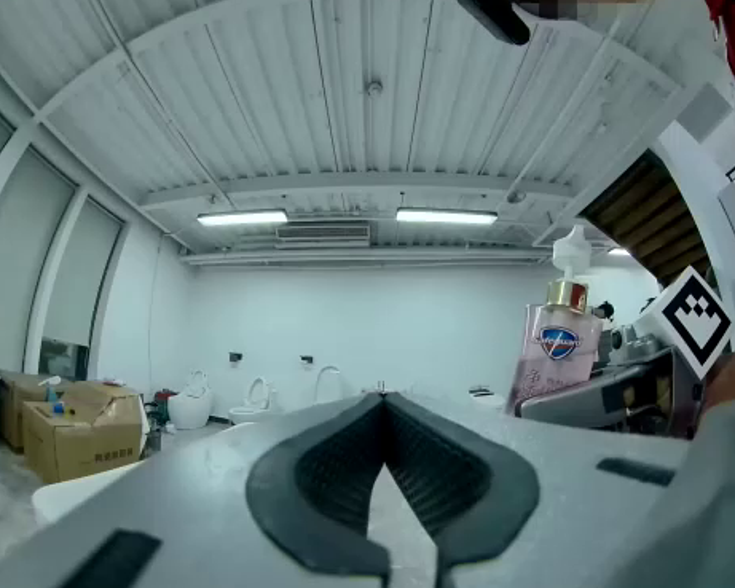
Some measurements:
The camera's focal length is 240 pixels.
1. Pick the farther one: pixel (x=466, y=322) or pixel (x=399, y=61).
pixel (x=466, y=322)
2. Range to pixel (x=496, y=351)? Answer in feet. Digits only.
11.4
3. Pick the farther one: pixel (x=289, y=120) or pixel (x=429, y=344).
pixel (x=429, y=344)
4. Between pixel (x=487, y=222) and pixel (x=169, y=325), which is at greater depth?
pixel (x=169, y=325)
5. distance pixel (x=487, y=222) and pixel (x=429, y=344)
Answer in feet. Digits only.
6.4
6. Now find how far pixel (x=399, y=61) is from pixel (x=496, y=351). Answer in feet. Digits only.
12.6
